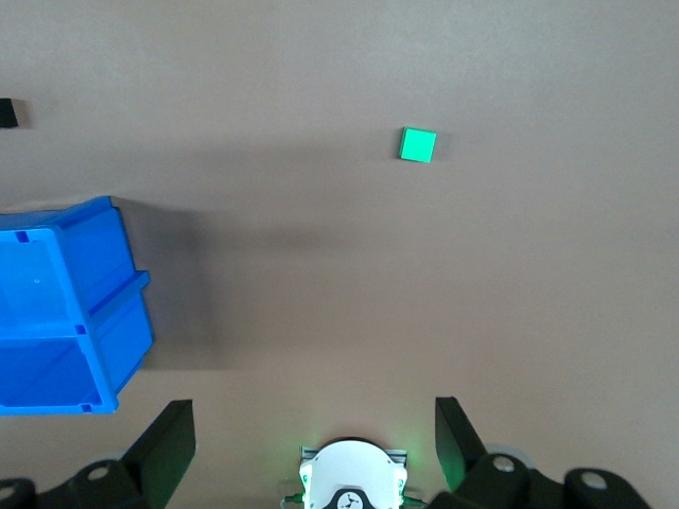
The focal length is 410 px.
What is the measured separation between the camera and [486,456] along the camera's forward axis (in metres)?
0.11

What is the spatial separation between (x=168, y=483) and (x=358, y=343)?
0.52 metres

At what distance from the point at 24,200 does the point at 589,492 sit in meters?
0.72

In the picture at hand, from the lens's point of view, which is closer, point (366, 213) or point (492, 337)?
point (366, 213)

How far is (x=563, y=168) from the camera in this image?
515 millimetres

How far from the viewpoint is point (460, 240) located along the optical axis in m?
0.56

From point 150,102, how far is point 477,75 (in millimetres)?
405

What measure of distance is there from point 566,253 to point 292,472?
59.8 cm

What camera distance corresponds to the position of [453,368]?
0.64 meters

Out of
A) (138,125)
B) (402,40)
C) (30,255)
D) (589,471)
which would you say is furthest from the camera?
(30,255)

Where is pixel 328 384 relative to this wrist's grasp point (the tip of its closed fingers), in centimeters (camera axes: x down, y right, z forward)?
(14.9, -1.2, 50.5)

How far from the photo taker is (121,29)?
0.48m

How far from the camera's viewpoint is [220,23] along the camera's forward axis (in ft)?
1.56

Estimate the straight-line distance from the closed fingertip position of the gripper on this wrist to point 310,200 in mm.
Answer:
413

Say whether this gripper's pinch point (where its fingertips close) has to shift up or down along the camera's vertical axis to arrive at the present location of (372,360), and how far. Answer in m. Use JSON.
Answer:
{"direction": "down", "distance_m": 0.103}

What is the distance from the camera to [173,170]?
0.55 metres

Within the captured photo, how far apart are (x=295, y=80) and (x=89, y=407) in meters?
0.49

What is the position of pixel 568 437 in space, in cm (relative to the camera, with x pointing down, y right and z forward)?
(30.3, 37.8, 68.0)

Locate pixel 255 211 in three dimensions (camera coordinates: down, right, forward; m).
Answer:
(-0.061, -0.119, 0.564)

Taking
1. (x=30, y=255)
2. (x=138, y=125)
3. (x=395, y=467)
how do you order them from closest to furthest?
(x=138, y=125) → (x=30, y=255) → (x=395, y=467)

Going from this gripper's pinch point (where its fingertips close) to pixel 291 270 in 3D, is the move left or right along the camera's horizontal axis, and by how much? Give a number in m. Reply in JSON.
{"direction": "left", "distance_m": 0.063}

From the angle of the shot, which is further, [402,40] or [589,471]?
[402,40]

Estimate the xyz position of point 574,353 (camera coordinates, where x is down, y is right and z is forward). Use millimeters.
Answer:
(148, 351, 616)

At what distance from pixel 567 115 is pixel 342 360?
0.46 m

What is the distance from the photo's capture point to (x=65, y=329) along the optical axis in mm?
649

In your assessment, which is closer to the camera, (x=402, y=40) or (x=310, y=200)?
(x=402, y=40)

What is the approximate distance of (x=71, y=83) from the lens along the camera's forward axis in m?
0.51
